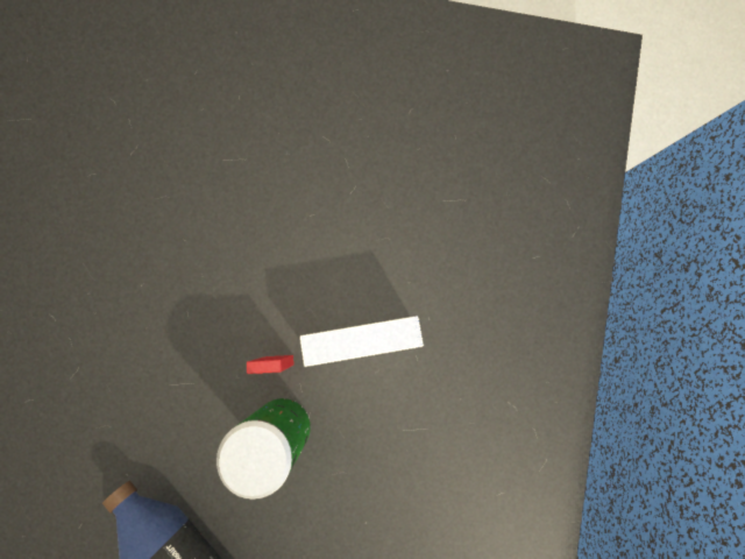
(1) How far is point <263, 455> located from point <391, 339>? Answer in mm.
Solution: 159 millimeters
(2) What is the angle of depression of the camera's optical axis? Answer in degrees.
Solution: 84 deg
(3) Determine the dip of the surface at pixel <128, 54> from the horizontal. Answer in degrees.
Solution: 0 deg
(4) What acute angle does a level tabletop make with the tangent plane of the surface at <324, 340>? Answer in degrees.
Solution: 0 deg
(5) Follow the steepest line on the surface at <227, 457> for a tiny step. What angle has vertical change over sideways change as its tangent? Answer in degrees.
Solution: 0 deg
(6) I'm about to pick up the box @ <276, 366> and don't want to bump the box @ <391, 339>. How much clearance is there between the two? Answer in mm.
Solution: 24 millimeters
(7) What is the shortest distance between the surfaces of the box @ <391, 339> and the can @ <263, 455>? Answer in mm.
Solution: 51 millimeters
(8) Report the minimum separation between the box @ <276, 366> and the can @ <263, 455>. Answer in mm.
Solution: 37 millimeters
